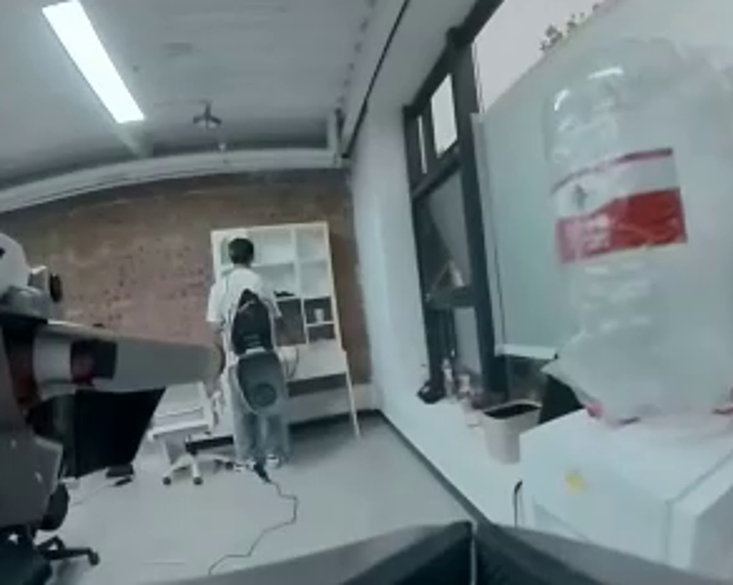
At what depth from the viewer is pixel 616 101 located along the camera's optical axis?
1.064 feet

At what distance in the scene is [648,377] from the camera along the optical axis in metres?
0.316

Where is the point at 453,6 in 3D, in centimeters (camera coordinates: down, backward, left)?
(-155.0, -178.4, -36.8)

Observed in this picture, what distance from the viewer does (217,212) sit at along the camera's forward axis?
142.18 inches

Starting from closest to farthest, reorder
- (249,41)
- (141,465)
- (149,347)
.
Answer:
(149,347), (249,41), (141,465)

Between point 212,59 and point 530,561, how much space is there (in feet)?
10.392

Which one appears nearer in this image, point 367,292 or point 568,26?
point 568,26

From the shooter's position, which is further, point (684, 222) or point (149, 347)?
point (684, 222)

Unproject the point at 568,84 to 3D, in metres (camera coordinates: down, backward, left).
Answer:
(-0.259, -0.384, -0.224)

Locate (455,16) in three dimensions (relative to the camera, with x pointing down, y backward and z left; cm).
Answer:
(-154.3, -185.5, -39.9)

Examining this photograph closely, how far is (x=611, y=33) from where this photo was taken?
37.58 inches

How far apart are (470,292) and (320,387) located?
6.898 ft

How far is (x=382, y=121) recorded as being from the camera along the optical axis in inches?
113.50

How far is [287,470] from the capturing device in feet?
8.565

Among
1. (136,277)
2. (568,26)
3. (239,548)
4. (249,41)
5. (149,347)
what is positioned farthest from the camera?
(136,277)

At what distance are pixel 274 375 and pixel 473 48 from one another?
2.411 meters

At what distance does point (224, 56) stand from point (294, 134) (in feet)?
4.146

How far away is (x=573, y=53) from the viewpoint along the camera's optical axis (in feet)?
3.759

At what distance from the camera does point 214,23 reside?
7.133 feet

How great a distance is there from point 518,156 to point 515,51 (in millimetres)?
532

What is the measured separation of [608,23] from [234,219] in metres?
3.323

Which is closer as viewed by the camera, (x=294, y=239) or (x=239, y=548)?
(x=239, y=548)

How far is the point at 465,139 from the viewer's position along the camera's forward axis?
6.295 feet
